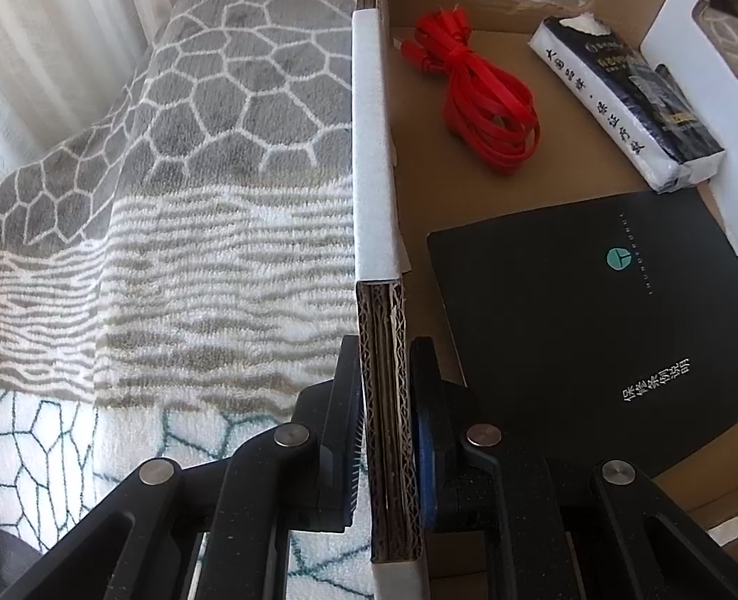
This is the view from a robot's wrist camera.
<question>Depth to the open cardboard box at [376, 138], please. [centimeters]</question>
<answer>About 9.5 cm</answer>
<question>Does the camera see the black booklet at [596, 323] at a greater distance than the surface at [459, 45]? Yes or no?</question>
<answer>No</answer>
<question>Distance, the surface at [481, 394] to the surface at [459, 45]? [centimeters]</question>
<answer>About 13.4 cm</answer>
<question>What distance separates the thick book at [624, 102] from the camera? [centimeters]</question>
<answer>About 14.5 cm</answer>
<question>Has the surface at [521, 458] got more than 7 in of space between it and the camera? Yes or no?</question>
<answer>No</answer>
